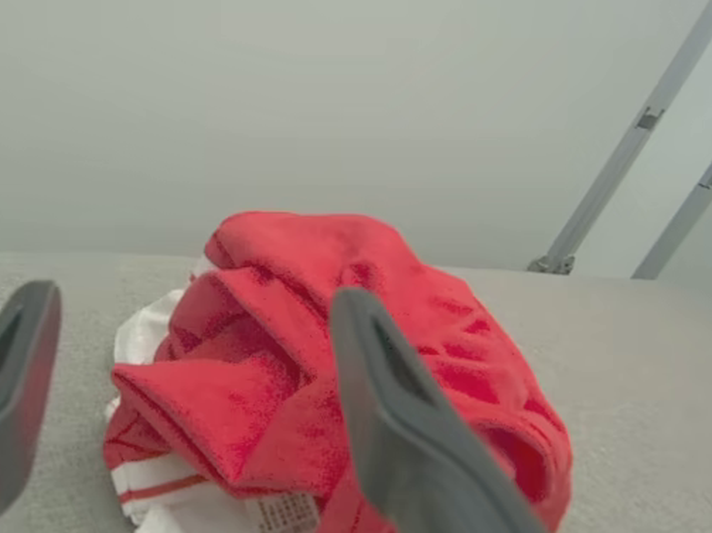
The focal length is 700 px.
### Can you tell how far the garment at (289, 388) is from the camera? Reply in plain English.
Its depth is about 22.1 cm.

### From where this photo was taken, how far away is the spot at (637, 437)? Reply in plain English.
Looks like 44.6 cm.

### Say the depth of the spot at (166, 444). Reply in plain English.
23.2 cm.

